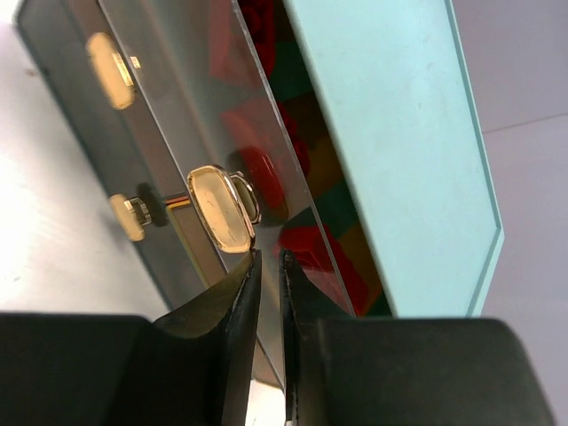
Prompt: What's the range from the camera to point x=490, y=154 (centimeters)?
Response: roughly 47.7 cm

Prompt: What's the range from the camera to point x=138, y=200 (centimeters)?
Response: roughly 26.5 cm

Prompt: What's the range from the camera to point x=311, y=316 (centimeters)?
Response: roughly 7.9 cm

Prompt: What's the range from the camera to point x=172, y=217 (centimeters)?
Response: roughly 24.9 cm

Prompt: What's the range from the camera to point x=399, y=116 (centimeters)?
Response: roughly 19.7 cm

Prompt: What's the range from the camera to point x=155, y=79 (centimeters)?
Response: roughly 18.1 cm

